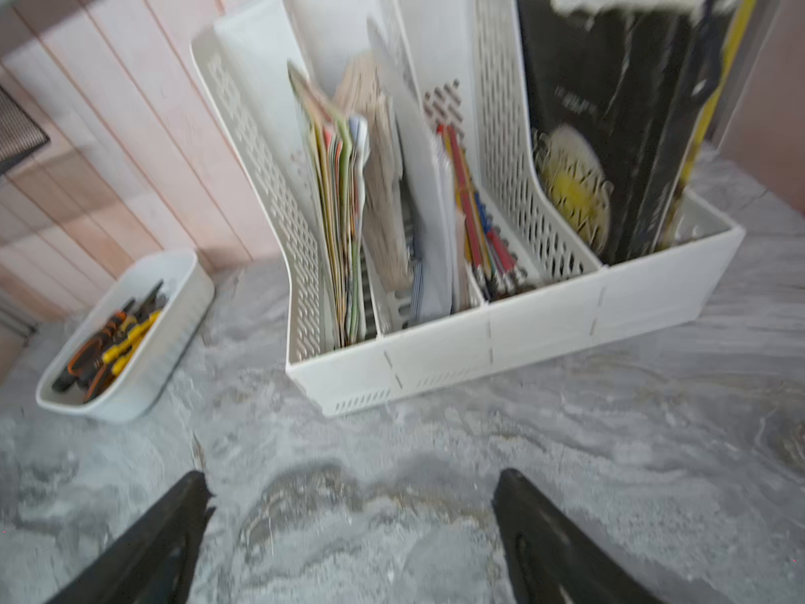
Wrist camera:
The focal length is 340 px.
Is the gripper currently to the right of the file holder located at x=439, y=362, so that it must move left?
no

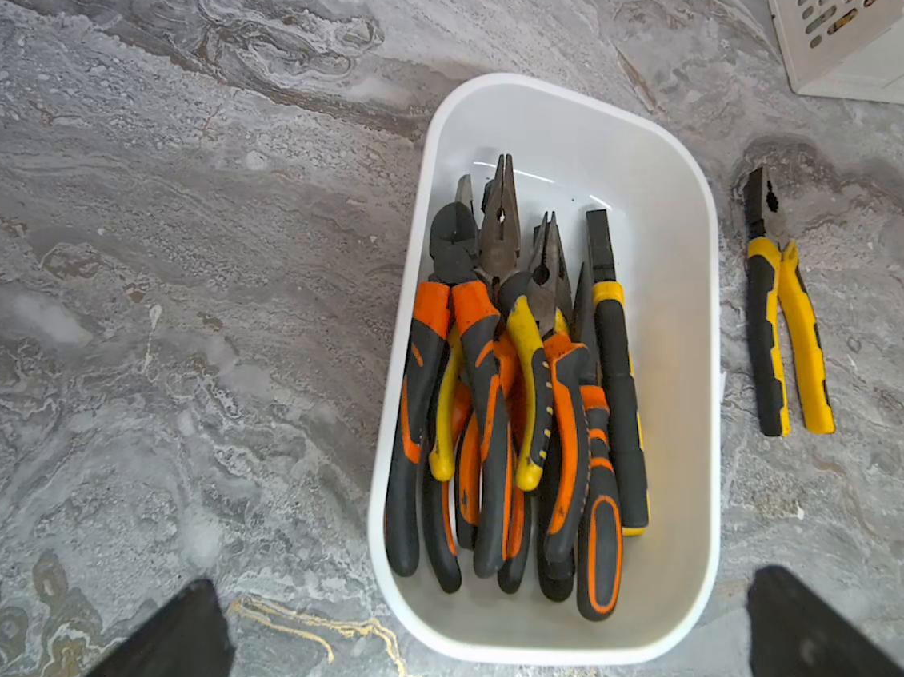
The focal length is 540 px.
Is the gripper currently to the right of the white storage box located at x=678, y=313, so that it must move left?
no

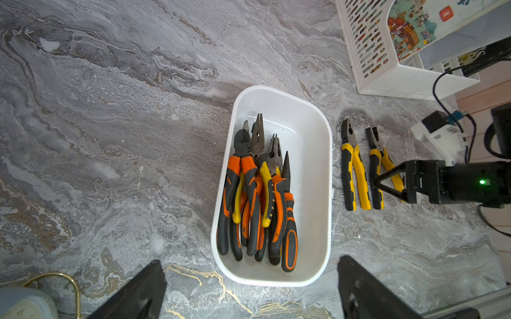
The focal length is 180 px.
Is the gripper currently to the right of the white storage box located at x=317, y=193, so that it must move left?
no

